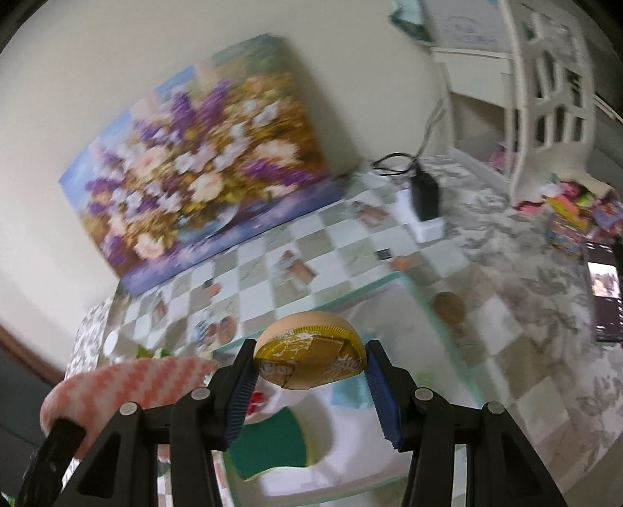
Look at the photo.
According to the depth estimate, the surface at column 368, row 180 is 55.7 cm from the camera.
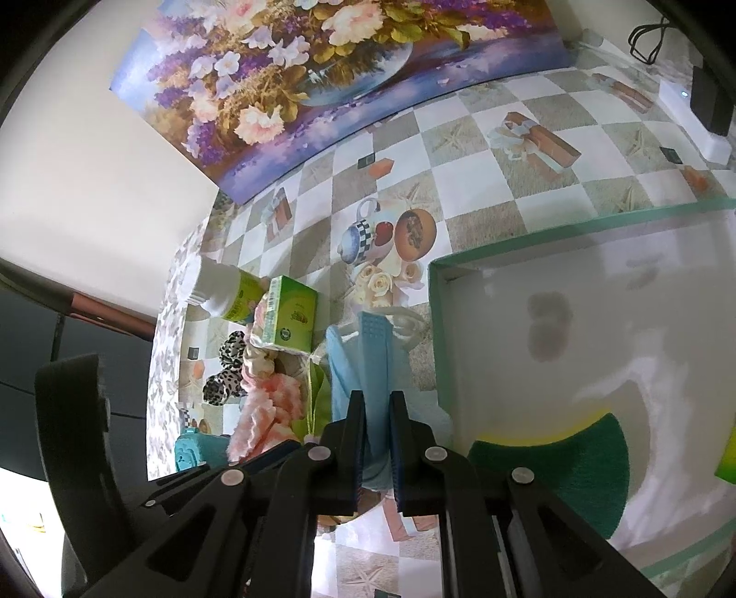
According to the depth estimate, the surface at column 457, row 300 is 19.5 cm from the camera.
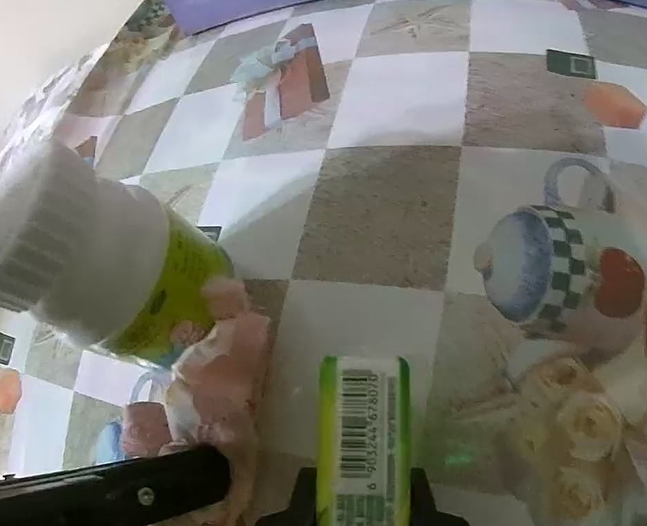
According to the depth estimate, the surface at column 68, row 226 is 9.9 cm from the camera.
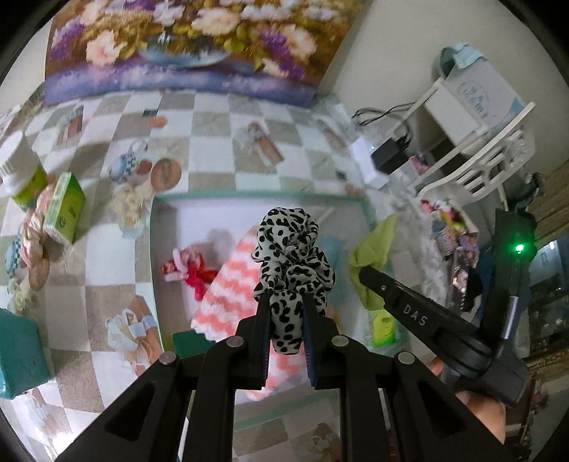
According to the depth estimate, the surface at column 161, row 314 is 16.2 cm from the camera.
